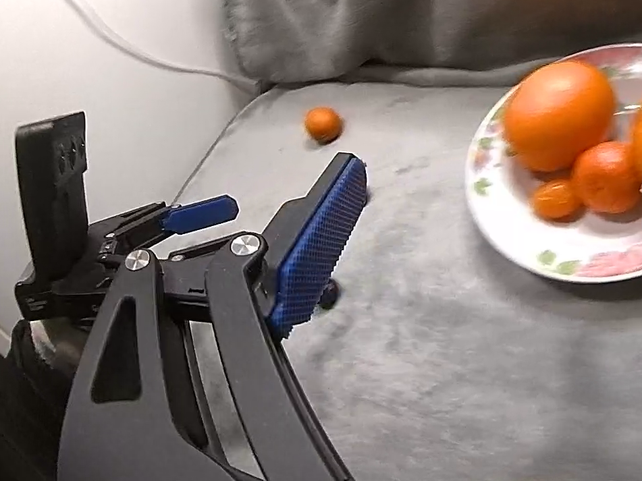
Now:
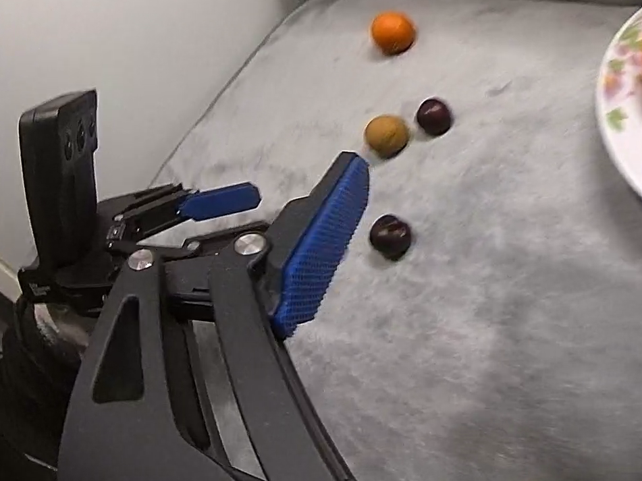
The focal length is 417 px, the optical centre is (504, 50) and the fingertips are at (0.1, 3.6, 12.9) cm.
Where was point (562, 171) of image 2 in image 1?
[449, 231]
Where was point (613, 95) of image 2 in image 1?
[482, 167]
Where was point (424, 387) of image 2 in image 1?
[350, 405]
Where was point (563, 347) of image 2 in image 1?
[451, 369]
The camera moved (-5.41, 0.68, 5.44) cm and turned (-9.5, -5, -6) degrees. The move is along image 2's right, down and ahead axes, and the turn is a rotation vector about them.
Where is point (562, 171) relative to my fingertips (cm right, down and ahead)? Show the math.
Match in image 1: (449, 231)
Lens distortion: too large to triangulate
Depth: about 21.9 cm
Right of the camera: about 3.1 cm
Down from the camera: about 6.6 cm
Offset = (right, down, depth) - fingertips = (3.1, 6.6, 21.9) - (0.1, 3.6, 12.9) = (3.0, 3.0, 9.0) cm
Between the fingers? no
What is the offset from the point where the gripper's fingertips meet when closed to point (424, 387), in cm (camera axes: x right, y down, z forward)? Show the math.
Match in image 1: (350, 405)
Lens distortion: too large to triangulate
Depth: about 14.4 cm
Right of the camera: about -3.7 cm
Down from the camera: about 15.7 cm
Offset = (right, down, depth) - fingertips = (-3.7, 15.7, 14.4) - (0.1, 3.6, 12.9) = (-3.8, 12.1, 1.5) cm
Between the fingers? no
